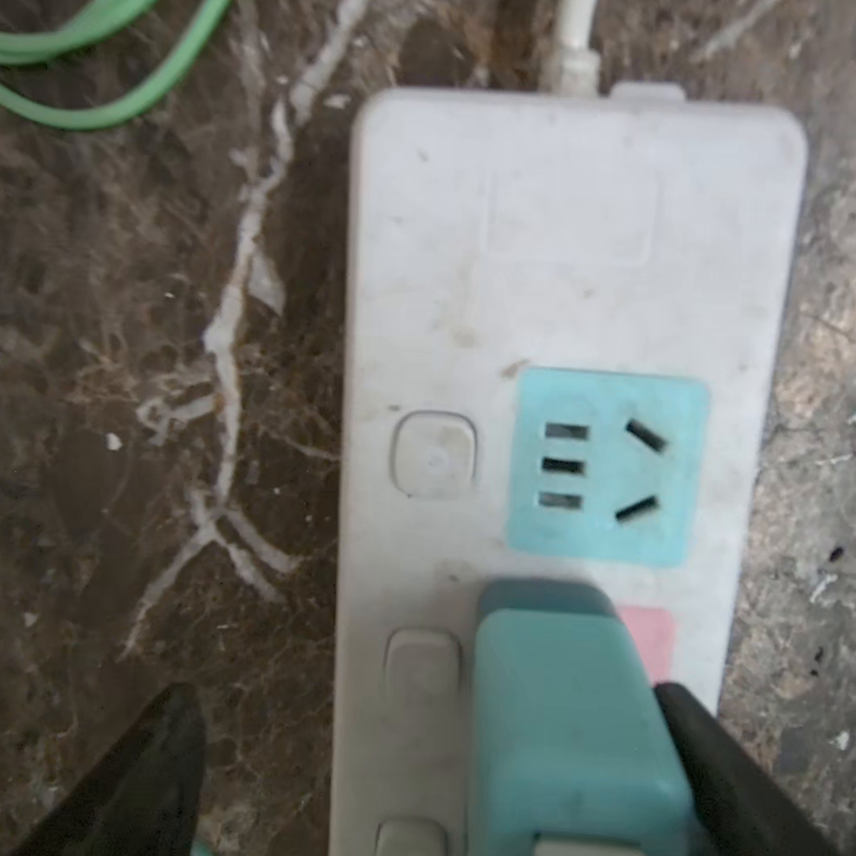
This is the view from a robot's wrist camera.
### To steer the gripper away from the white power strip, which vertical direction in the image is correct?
down

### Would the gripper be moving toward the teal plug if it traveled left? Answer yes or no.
No.

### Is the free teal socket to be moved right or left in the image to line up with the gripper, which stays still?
left

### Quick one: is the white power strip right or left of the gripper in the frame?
right

